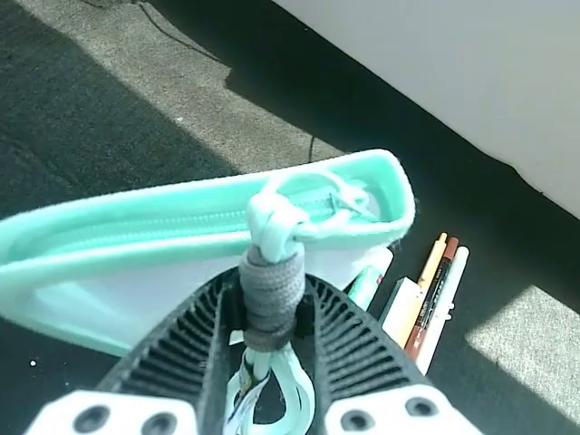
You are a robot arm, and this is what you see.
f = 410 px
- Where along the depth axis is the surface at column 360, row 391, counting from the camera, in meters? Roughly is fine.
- 0.08 meters
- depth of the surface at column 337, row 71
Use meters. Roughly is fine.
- 0.48 meters
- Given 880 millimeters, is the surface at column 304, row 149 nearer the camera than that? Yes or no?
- Yes
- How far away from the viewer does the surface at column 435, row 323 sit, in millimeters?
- 356 millimeters
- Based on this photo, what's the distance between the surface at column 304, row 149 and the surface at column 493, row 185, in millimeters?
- 215 millimeters
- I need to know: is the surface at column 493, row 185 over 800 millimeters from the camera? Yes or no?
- No
